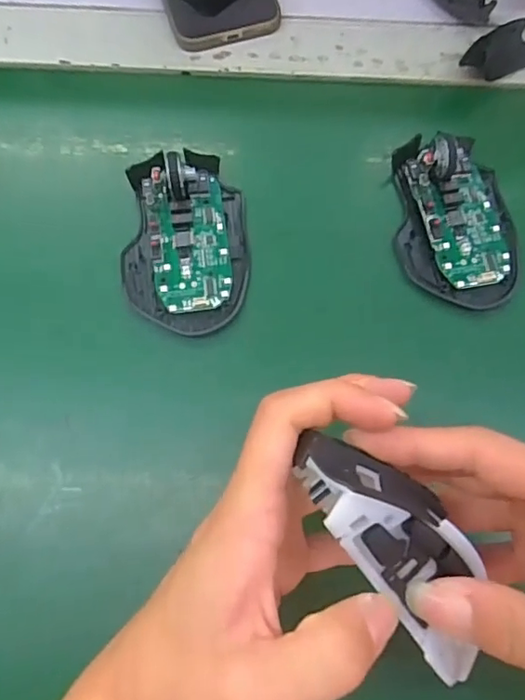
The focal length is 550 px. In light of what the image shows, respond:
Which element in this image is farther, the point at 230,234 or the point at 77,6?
the point at 77,6

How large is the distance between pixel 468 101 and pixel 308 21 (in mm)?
129

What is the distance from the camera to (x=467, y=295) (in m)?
0.327

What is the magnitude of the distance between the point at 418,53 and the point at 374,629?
37.4 centimetres

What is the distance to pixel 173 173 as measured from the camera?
1.053 ft

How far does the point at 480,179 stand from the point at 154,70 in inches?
9.18

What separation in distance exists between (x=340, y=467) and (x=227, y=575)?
0.167 feet

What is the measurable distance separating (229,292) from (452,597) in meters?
0.201

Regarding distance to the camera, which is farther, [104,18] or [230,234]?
[104,18]

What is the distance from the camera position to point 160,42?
1.265ft

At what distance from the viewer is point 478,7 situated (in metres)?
0.386

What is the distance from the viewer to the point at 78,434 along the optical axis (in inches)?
12.19

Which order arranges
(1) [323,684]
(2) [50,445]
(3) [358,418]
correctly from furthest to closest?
1. (2) [50,445]
2. (3) [358,418]
3. (1) [323,684]

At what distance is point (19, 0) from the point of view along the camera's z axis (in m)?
0.393

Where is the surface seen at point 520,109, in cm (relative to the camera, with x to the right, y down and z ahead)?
(18.9, -17.6, 39.5)

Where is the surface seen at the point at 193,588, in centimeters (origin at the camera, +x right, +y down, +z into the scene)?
(-2.3, 7.9, 18.4)

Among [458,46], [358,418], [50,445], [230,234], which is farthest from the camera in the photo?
[458,46]

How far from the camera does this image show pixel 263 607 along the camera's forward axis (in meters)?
0.181

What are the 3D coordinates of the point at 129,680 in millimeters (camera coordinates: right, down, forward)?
(-43, 108, 183)

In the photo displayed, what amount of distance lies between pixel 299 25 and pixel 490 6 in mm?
133

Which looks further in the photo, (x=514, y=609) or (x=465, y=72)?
(x=465, y=72)

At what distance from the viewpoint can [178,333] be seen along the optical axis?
0.322 m

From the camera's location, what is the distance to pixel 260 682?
6.31 inches
